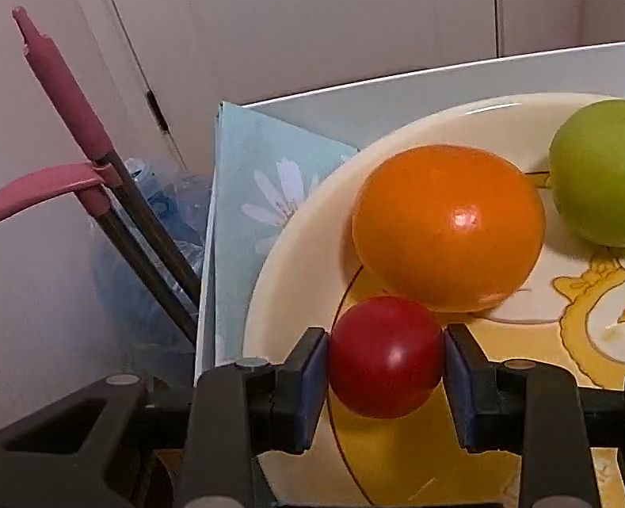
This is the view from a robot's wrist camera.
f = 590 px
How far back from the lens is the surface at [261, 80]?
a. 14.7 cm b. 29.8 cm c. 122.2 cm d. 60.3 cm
c.
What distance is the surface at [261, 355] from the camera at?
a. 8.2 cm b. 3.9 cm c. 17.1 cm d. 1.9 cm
c.
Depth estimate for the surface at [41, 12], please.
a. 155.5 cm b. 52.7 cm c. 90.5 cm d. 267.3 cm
c.
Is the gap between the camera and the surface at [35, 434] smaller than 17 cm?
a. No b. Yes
b.
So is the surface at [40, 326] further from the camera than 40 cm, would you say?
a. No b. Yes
b.
